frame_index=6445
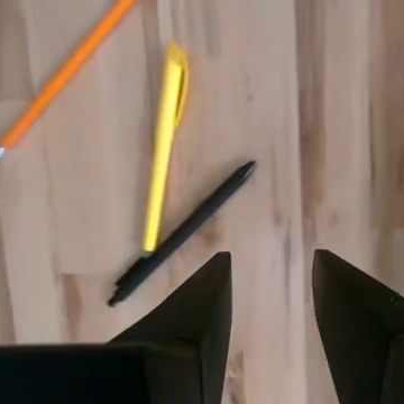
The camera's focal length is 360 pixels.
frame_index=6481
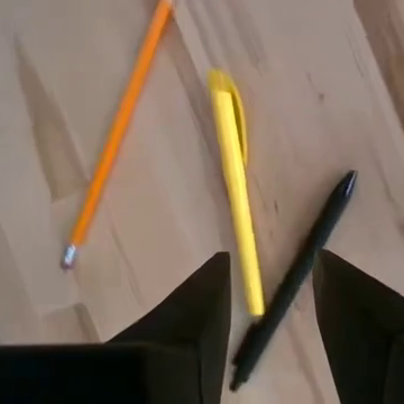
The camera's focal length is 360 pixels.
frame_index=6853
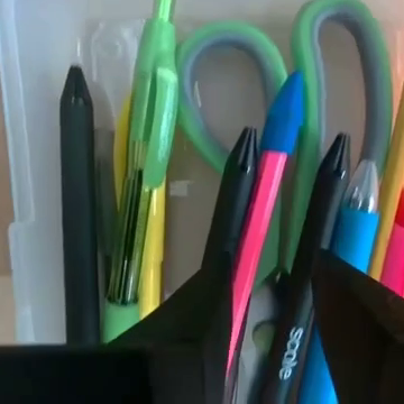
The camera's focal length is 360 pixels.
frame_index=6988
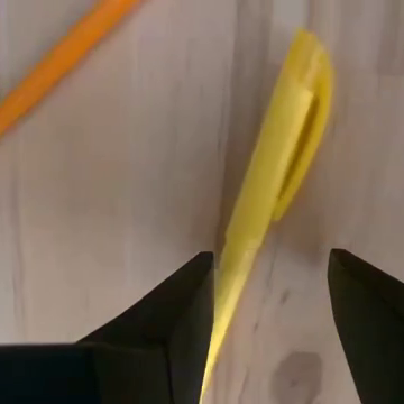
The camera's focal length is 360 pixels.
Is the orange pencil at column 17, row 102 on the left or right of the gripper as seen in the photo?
left

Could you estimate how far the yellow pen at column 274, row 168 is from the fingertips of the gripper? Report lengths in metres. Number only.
0.029

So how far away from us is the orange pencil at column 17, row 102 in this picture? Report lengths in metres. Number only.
0.119

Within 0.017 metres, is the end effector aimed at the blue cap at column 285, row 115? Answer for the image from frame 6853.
no

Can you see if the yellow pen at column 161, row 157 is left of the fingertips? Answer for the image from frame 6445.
yes

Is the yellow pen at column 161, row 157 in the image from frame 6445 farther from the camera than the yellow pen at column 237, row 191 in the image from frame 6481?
yes

